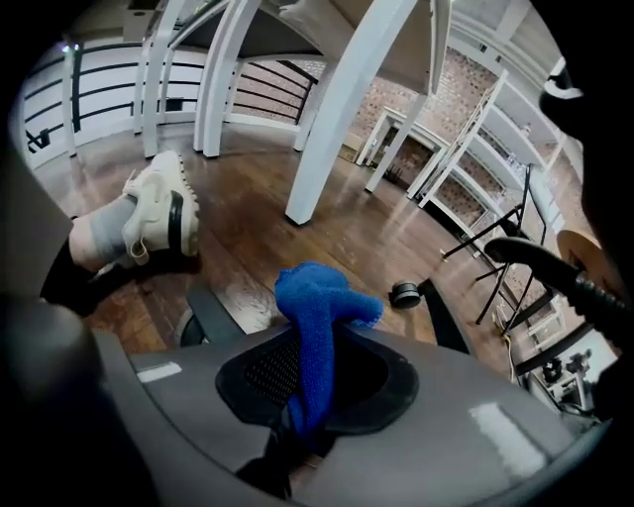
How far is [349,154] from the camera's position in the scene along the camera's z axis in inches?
61.74

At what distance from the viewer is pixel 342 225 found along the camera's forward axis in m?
0.47

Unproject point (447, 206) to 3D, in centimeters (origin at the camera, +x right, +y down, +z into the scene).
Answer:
(183.9, -62.2, 171.7)

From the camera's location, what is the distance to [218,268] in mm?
222

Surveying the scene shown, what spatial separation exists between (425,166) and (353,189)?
1681 mm

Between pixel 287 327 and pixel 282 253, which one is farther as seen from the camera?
pixel 282 253

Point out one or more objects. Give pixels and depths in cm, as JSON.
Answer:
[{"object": "blue cloth", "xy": [320, 307], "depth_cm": 8.8}, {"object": "caster", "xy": [404, 292], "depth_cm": 28.9}]

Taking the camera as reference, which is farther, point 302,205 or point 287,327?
point 302,205

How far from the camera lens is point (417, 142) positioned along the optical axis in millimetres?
1578

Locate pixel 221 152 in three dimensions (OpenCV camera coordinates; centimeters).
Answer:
(-45.9, -46.0, 55.4)

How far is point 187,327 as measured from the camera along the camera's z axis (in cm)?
10.8

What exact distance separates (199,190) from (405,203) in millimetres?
1444

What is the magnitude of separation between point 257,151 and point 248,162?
23.8 cm

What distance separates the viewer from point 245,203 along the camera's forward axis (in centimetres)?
36.3

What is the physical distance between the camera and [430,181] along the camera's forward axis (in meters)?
1.60

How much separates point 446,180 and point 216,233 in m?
2.53

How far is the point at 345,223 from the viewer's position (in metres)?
0.49

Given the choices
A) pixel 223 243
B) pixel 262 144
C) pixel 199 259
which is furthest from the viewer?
pixel 262 144
